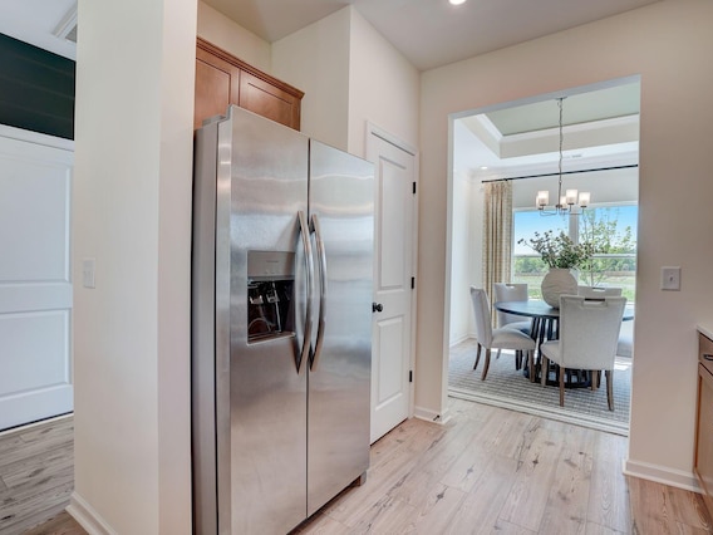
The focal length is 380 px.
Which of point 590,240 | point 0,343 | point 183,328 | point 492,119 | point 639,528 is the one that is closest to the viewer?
point 183,328

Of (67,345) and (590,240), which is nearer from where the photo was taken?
(67,345)

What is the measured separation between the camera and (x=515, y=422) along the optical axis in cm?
300

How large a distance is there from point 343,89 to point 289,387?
5.89 feet

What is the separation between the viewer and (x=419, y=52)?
2832 millimetres

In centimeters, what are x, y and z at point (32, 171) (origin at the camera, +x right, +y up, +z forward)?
(-240, 71, 280)

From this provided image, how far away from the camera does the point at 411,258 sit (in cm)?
302

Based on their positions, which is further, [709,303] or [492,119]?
[492,119]

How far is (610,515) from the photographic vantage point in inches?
74.4

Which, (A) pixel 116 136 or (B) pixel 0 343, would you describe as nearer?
(A) pixel 116 136

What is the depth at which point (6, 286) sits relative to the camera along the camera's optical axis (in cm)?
270

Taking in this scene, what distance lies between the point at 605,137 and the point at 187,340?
5256mm

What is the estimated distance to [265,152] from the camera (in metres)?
1.52

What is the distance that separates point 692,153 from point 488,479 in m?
2.19

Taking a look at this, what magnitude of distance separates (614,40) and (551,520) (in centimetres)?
277

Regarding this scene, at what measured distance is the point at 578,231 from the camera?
5.61 meters

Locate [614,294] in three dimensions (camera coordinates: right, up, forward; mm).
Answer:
(2989, -313, 4391)

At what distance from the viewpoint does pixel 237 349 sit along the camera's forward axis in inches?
56.1

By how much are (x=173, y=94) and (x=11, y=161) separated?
222 centimetres

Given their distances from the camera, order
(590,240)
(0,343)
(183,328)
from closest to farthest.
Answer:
(183,328) < (0,343) < (590,240)

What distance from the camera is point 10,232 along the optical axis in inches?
107

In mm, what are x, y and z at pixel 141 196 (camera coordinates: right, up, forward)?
(-822, 271, 1446)

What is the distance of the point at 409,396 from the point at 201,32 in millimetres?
2939
